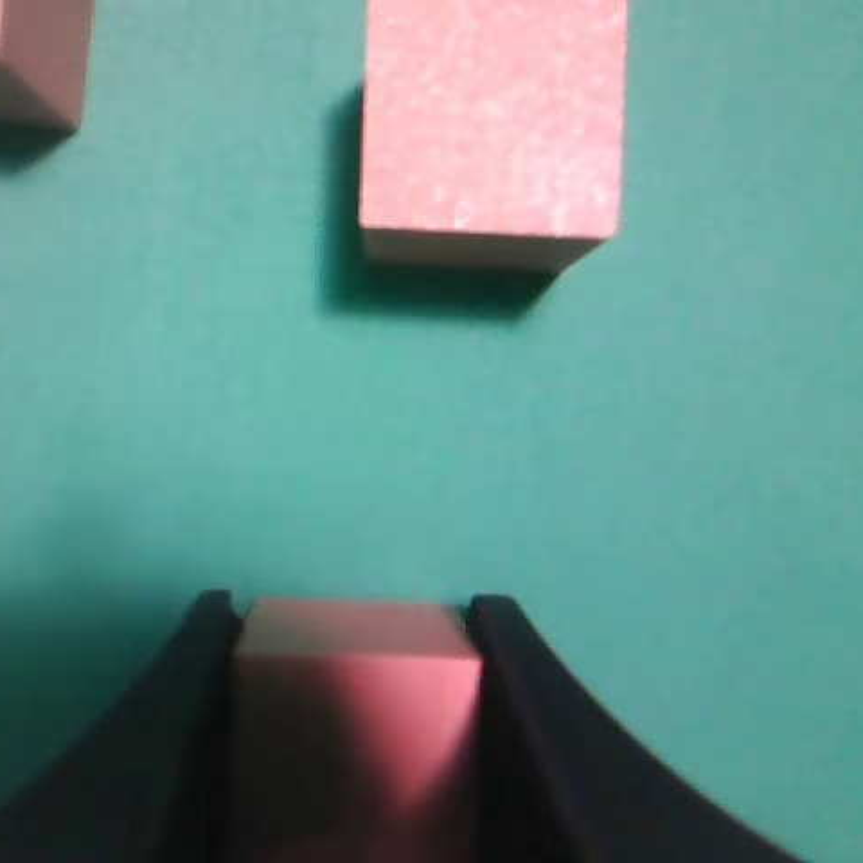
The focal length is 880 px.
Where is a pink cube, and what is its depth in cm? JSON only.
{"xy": [495, 97], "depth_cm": 11.4}
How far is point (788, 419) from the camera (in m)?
0.143
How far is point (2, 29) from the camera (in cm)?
11.2
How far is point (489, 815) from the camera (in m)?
0.090
